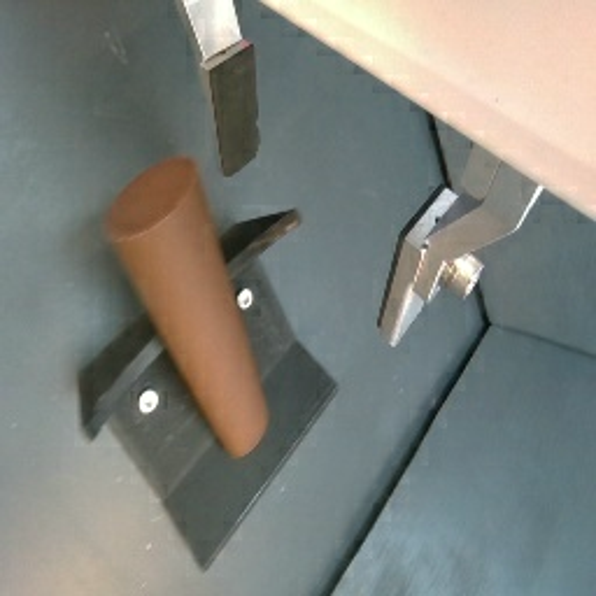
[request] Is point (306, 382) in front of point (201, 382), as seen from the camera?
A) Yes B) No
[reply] B) No
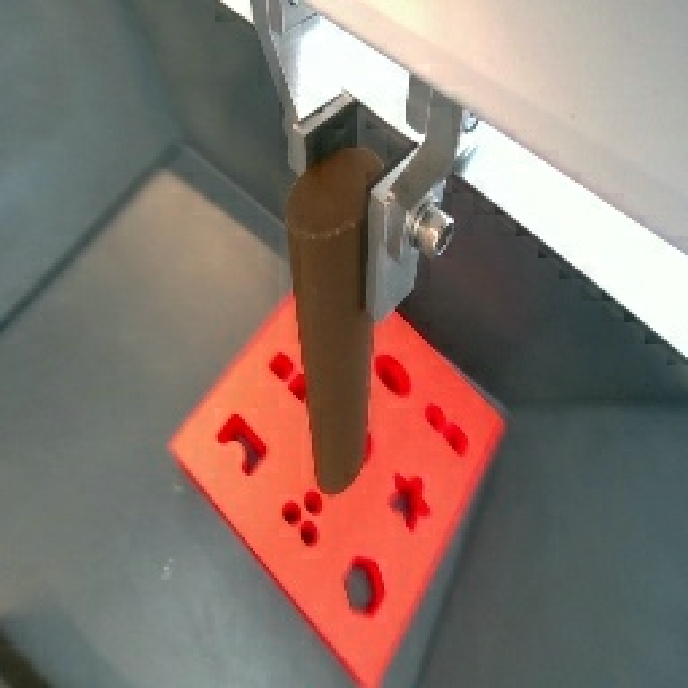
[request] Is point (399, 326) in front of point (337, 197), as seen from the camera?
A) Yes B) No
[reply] B) No
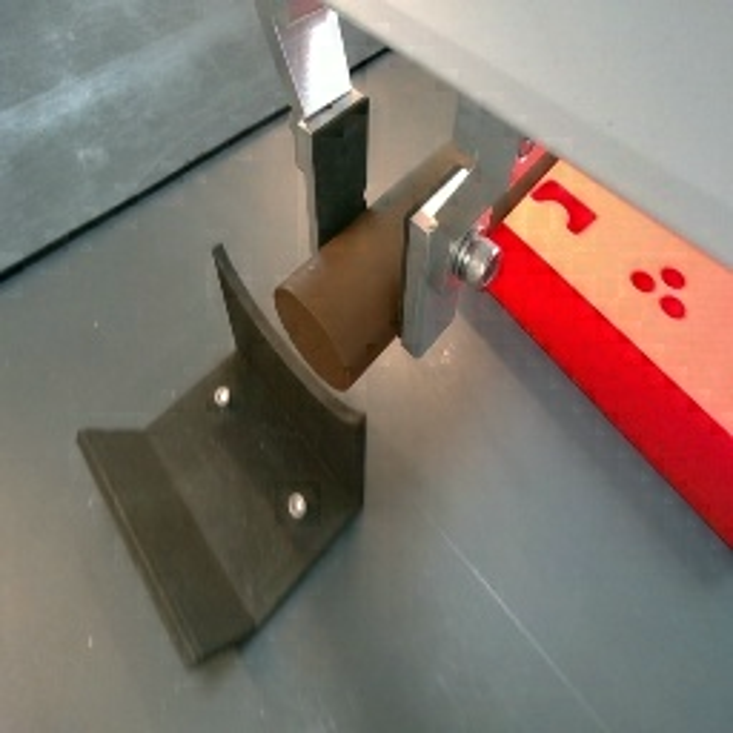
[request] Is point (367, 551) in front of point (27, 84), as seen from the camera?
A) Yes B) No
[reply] A) Yes
